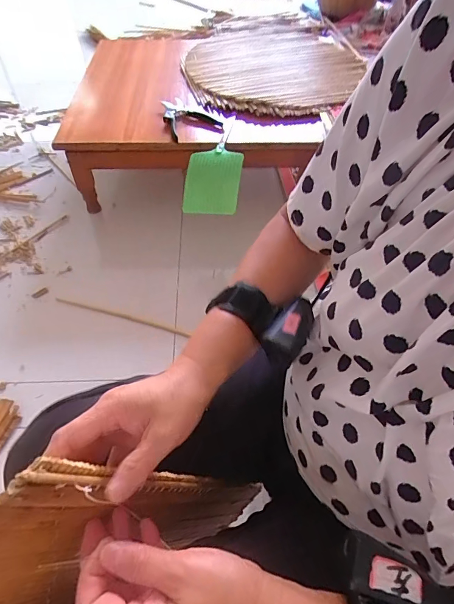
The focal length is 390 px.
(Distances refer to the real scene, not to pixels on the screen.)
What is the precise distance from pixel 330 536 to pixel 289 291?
291mm

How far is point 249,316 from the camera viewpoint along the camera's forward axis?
1.208ft

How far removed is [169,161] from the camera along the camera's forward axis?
40.04 inches

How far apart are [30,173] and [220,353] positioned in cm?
117.5

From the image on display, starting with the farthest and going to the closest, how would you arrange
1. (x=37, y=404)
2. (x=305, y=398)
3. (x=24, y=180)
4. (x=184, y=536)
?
1. (x=24, y=180)
2. (x=37, y=404)
3. (x=184, y=536)
4. (x=305, y=398)

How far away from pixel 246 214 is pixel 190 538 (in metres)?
0.967

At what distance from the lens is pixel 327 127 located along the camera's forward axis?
1072 mm

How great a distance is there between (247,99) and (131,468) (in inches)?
41.13

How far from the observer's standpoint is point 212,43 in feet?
3.937

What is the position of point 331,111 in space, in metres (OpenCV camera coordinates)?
(0.288, -0.523, 1.059)

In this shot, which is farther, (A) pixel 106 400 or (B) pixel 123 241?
(B) pixel 123 241

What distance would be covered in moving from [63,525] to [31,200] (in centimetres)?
109.3

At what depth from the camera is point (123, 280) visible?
126.3 cm

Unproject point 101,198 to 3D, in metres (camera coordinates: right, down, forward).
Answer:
(-0.358, -0.296, 1.100)

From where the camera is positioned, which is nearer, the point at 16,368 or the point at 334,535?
the point at 334,535

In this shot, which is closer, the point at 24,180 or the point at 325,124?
the point at 325,124

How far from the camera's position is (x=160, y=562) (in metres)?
0.245

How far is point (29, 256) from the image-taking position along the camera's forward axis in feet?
3.388

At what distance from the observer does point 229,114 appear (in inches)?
41.21

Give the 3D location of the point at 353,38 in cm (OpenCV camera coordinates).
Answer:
(68.6, -142.5, 208.7)

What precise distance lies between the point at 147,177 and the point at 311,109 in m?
0.482

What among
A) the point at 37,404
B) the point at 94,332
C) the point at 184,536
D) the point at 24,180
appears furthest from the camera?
the point at 24,180

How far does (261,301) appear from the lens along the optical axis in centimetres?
37.2
